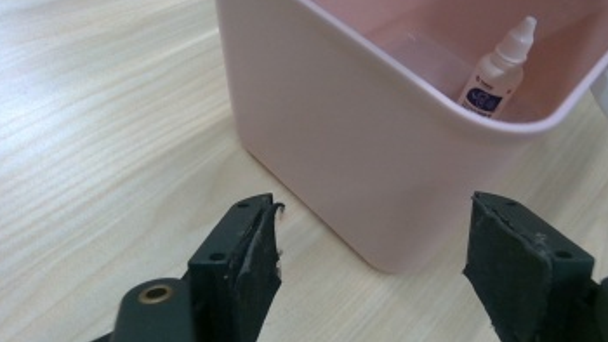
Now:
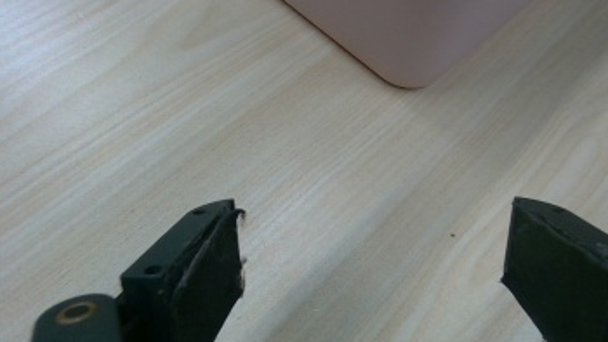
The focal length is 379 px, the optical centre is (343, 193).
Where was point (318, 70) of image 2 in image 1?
[311, 252]
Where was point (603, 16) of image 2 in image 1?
[552, 191]
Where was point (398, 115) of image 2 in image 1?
[382, 299]
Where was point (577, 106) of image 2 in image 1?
hidden
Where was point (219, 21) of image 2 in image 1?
[222, 201]
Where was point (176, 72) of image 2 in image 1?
[181, 255]
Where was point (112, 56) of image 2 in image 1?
[121, 239]
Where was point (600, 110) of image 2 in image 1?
hidden
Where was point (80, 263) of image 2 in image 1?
out of view
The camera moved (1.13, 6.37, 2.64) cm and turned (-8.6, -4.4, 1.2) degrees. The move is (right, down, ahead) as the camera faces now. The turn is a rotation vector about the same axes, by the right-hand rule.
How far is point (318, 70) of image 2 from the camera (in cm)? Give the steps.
In image 1: (311, 252)
Lens distortion: small
Corrected for the turn = (311, 252) rotated by (8.6, 4.4, -1.2) degrees = (341, 195)
Shift in y = 195 - 70 = 125 px
Pixels from centre = 195 - 193 = 2 px
Depth = (focal length * move down - pixels from centre * move ahead) / shift = (379 * 6.37 - 2 * 2.64) / 125 = (2414.23 - 5.28) / 125 = 2408.95 / 125 = 19.3 cm
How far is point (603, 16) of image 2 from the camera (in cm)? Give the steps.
In image 1: (552, 191)
Lens distortion: small
Corrected for the turn = (552, 191) rotated by (8.6, 4.4, -1.2) degrees = (594, 127)
Shift in y = 127 - 16 = 111 px
Pixels from centre = 127 - 193 = -66 px
Depth = (focal length * move down - pixels from centre * move ahead) / shift = (379 * 6.37 - (-66) * 2.64) / 111 = (2414.23 - (-174.24)) / 111 = 2588.47 / 111 = 23.3 cm
